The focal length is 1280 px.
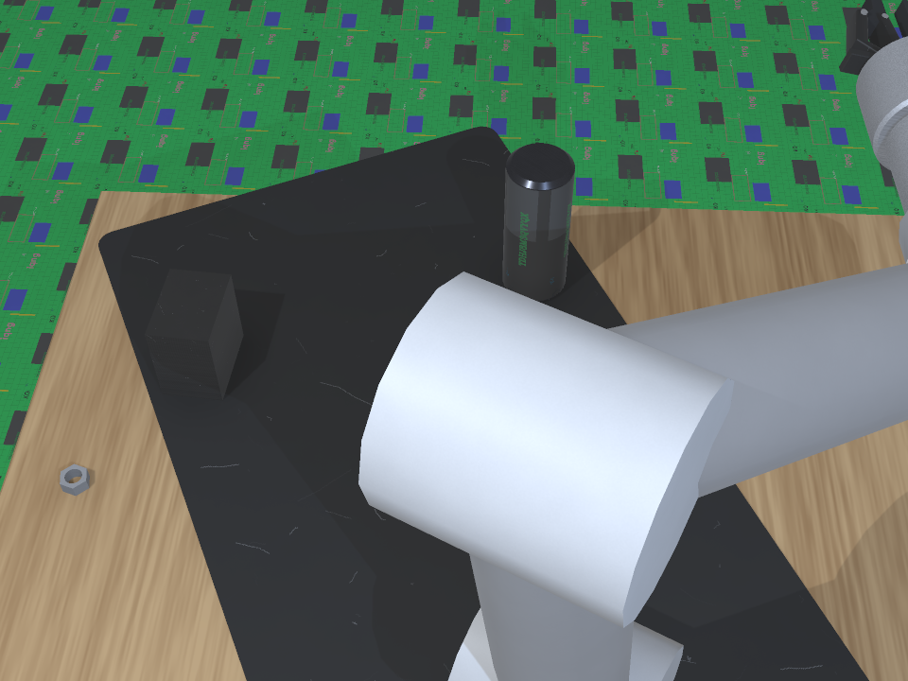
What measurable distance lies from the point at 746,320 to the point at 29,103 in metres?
2.33

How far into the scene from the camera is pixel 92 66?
2656 millimetres

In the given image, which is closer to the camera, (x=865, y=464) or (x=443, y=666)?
(x=443, y=666)

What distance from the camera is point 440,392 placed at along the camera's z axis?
43.8cm

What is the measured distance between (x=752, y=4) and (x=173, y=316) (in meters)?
2.13

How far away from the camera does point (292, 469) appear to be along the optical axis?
95.6 cm

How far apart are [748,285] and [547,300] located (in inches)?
6.76

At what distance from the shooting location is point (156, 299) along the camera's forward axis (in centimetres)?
106.8

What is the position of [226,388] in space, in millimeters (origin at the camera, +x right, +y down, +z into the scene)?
(-179, 38, 1006)

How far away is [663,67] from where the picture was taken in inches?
103.87

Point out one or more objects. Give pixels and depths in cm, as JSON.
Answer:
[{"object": "can", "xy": [537, 219], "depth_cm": 98.5}]

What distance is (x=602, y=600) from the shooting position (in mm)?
432

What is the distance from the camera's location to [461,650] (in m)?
0.70

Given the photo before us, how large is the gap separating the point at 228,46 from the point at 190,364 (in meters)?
1.86

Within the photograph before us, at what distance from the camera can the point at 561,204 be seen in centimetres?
98.0

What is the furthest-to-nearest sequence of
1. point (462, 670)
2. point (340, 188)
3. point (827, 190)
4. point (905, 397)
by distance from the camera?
point (827, 190) → point (340, 188) → point (462, 670) → point (905, 397)

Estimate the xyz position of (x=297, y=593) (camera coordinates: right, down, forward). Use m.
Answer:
(-0.109, 0.176, 0.889)

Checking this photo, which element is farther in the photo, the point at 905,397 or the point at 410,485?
the point at 905,397
